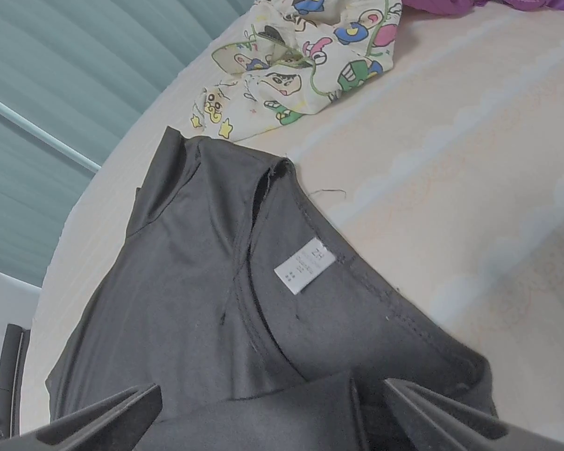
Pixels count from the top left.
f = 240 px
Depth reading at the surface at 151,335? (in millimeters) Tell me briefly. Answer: The surface at 151,335 is at a depth of 183 millimetres.
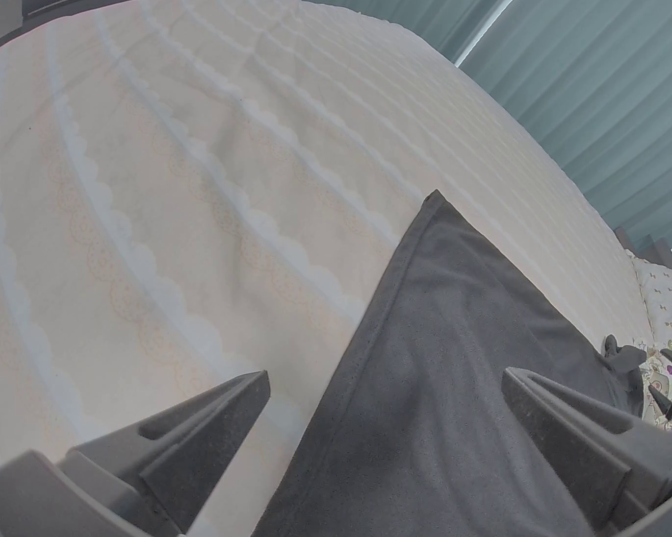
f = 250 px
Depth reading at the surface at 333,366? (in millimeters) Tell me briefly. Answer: The surface at 333,366 is at a depth of 145 millimetres.
